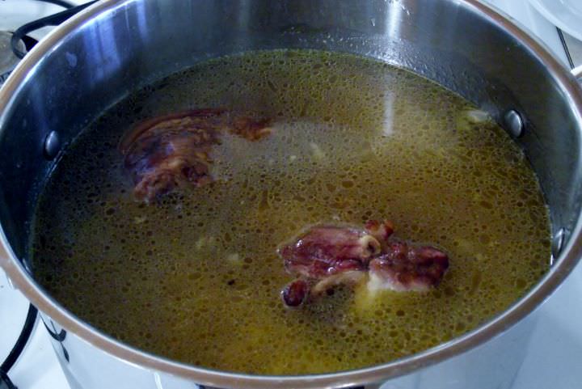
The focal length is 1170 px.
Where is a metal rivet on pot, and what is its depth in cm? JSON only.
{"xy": [558, 243], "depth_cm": 57.9}
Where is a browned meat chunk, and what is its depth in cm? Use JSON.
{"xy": [358, 260], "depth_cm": 55.6}
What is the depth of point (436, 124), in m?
0.65
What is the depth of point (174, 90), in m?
0.67
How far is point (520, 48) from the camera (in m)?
0.60
